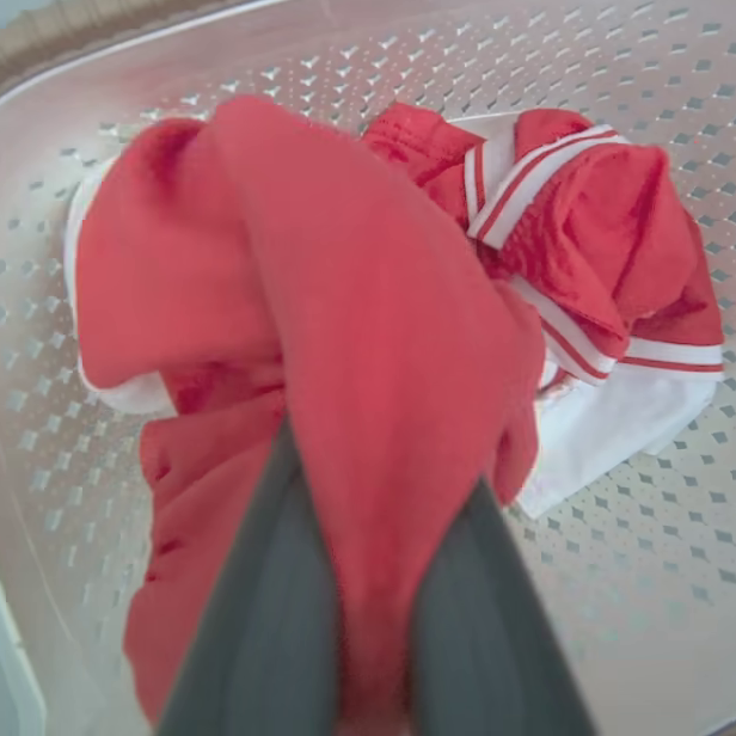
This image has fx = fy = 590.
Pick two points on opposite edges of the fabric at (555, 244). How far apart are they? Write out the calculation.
Real size ≈ 16.6 cm
Opposite edges: (502, 120), (645, 451)
Apparent size = √((645 − 502)² + (451 − 120)²) = 361 px
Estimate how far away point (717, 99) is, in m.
0.215
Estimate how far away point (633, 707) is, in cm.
17.7
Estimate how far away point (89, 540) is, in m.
0.180
